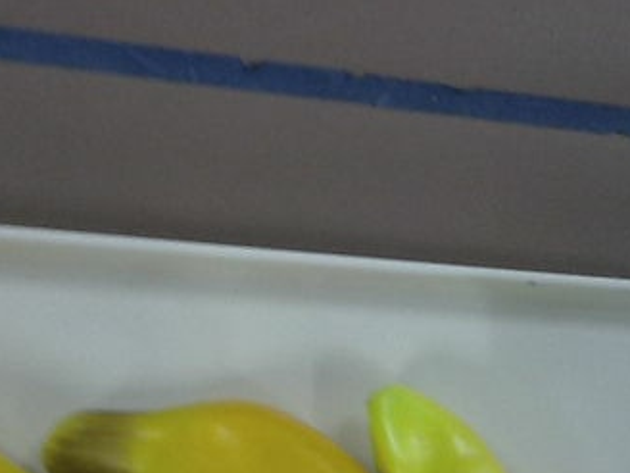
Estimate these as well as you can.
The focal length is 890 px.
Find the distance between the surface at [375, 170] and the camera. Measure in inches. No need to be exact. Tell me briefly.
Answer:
11 in, roughly.
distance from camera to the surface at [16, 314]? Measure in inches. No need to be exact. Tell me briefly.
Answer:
Its depth is about 10 in.
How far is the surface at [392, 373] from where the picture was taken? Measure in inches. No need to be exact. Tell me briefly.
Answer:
The depth is 10 in.
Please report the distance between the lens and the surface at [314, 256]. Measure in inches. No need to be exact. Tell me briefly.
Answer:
Its depth is about 10 in.
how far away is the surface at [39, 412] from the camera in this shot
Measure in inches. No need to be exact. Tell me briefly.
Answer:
It's about 10 in away.
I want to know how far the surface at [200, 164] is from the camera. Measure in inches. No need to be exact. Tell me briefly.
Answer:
Approximately 10 in.
